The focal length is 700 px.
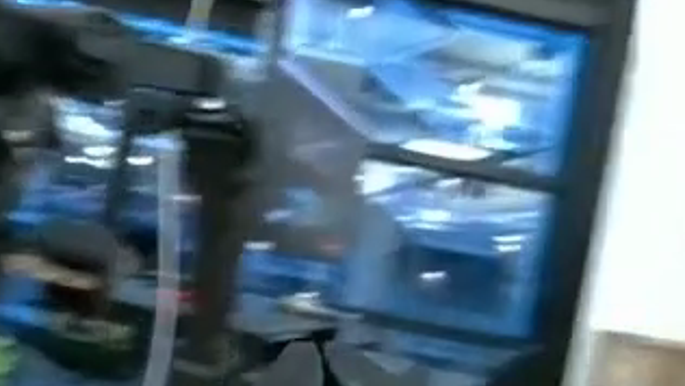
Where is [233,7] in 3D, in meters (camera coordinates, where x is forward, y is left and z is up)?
(2.935, 0.463, 0.763)

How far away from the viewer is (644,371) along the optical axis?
363.6 cm

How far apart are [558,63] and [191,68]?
2.90 m

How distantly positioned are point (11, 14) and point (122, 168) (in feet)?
3.83

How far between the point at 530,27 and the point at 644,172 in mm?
830

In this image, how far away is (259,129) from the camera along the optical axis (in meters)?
0.69

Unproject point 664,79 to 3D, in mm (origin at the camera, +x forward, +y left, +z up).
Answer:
(3319, -1387, 488)

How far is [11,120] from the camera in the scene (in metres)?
0.35

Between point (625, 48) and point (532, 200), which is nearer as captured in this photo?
point (625, 48)

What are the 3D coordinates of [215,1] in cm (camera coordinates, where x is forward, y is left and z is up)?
(292.3, 53.3, 78.9)

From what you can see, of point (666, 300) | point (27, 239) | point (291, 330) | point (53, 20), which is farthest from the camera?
point (666, 300)

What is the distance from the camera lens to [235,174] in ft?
2.27

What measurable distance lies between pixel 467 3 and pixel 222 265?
268.1 centimetres

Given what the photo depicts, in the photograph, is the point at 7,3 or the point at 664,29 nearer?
the point at 7,3

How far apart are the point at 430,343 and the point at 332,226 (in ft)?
5.44

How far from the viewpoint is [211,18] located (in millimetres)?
2913

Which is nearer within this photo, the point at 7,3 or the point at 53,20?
the point at 7,3

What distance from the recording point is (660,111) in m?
3.33

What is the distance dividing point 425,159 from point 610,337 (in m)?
1.35

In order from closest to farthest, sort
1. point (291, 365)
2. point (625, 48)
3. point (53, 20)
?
point (291, 365) → point (53, 20) → point (625, 48)

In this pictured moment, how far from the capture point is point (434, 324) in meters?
3.25

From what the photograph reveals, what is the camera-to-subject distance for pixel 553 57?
10.655 ft

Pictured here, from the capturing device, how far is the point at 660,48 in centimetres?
331.9
